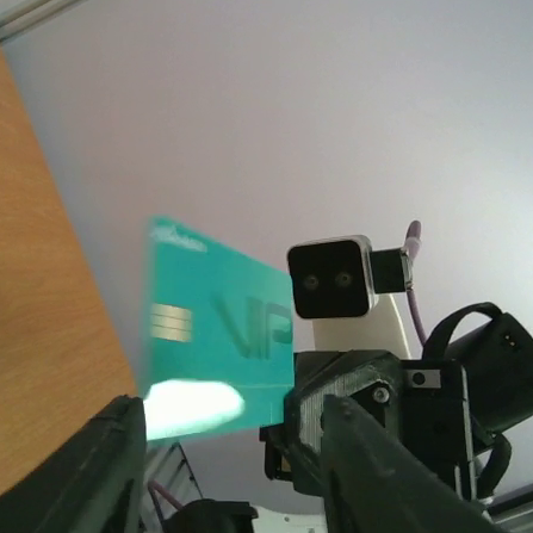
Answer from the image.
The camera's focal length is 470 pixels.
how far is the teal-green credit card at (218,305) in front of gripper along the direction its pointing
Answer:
4.4 cm
